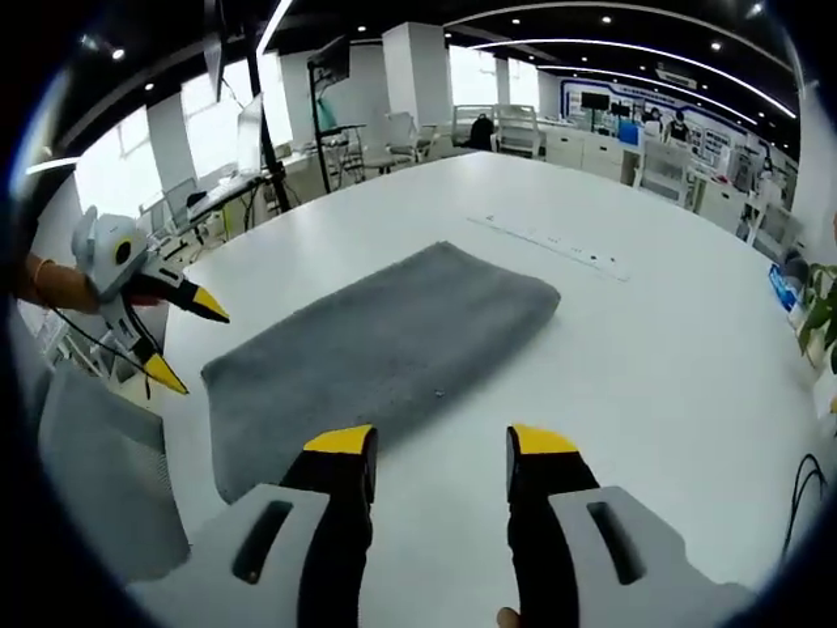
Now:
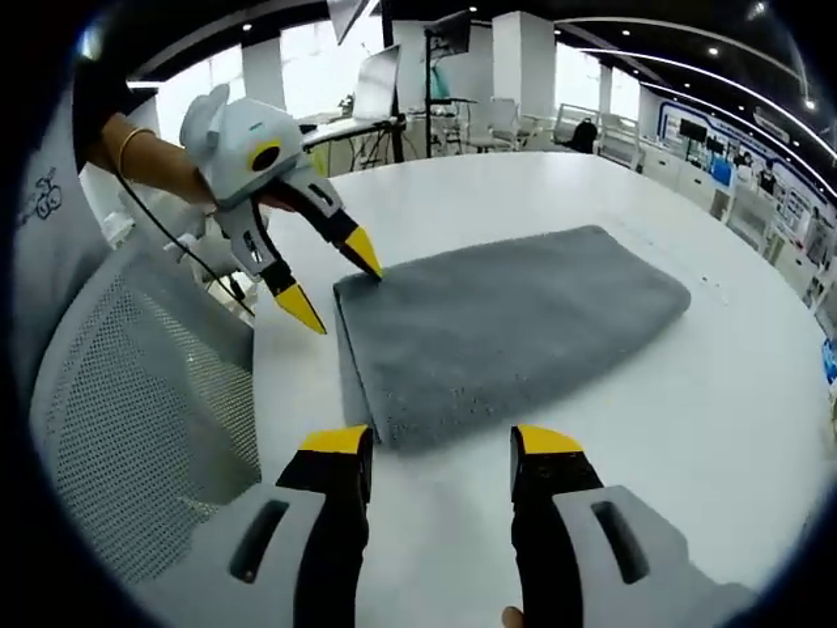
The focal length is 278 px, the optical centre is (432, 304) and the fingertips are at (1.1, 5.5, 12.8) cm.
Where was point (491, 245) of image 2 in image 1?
[336, 293]
